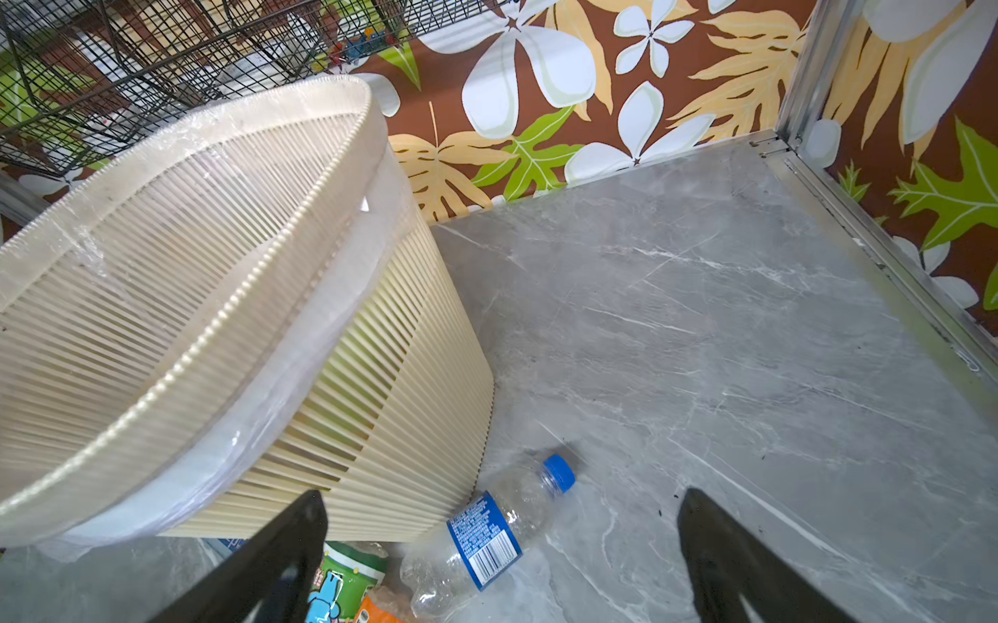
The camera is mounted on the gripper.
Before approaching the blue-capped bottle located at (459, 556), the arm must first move 29 mm to the left and 201 mm down.
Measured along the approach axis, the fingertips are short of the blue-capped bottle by 103 mm.
